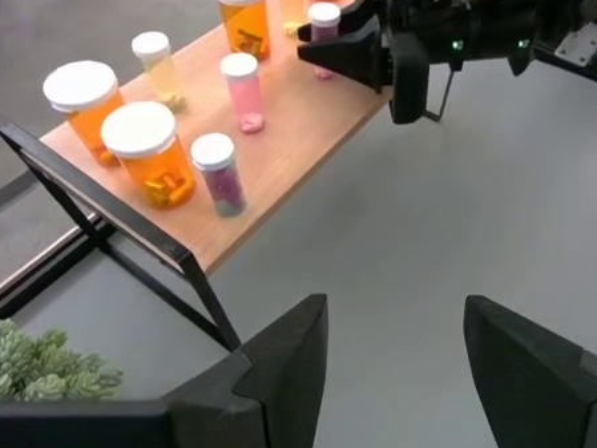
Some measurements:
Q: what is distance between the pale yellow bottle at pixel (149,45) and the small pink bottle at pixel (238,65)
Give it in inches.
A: 2.9 in
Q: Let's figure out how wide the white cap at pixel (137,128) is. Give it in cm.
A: 4.5 cm
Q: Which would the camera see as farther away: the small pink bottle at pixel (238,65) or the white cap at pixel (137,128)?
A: the small pink bottle
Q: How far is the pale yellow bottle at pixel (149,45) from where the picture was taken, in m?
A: 0.324 m
